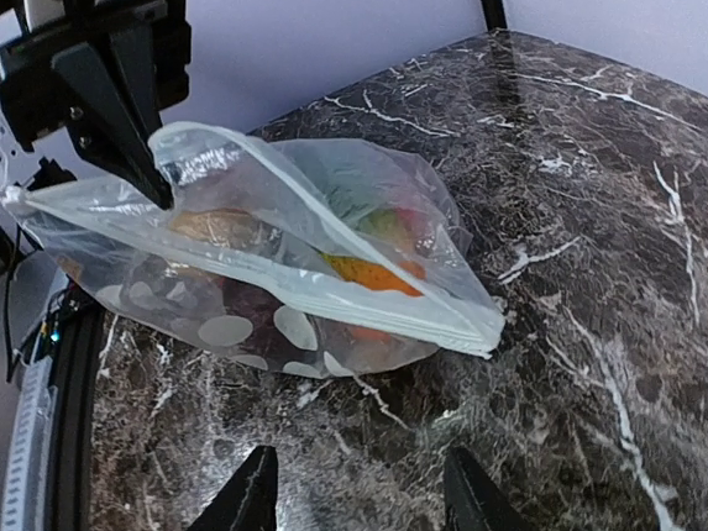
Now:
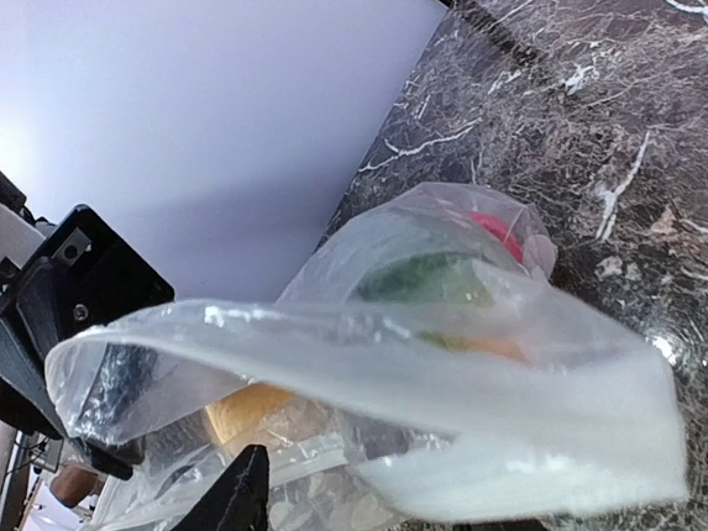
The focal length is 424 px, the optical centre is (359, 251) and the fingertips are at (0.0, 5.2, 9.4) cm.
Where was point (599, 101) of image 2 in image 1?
[558, 192]
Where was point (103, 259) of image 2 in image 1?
[174, 34]
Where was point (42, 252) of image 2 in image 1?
[129, 2]
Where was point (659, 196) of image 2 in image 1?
[558, 282]
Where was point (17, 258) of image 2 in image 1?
out of view
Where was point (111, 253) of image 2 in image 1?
[179, 33]
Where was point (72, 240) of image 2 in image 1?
[155, 6]
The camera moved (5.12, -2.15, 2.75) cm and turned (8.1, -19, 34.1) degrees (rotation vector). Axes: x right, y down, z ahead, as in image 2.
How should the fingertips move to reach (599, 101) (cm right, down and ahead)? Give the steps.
In image 1: (558, 192)
Lens distortion: too large to triangulate
Depth ≈ 23.7 cm
Right of the camera ≈ 15.9 cm
Down from the camera ≈ -9.9 cm
Offset = (right, down, depth) − fingertips = (15.9, -9.9, 23.7) − (0.0, 5.2, 9.4) = (15.9, -15.1, 14.3) cm
Between the fingers? no
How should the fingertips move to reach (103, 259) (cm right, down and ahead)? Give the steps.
In image 1: (174, 34)
Lens distortion: large, but it mostly cancels out here
With the camera's turn undone = (174, 34) rotated by (-8.1, 19, -34.1) degrees = (264, 202)
Parallax in x = 264 − 103 = 161 px
Pixels from centre = 264 − 359 = -95 px
Depth = (focal length × move right − pixels from centre × move ahead) ÷ parallax = (424 × 5.12 − (-95) × 2.75) ÷ 161 = (2170.88 − (-261.25)) ÷ 161 = 2432.13 ÷ 161 = 15.1 cm
Right of the camera ≈ -10.4 cm
Down from the camera ≈ 0.3 cm
Offset = (right, down, depth) − fingertips = (-10.4, 0.3, 15.1) − (0.0, 5.2, 9.4) = (-10.4, -4.9, 5.7) cm
Between the fingers? no
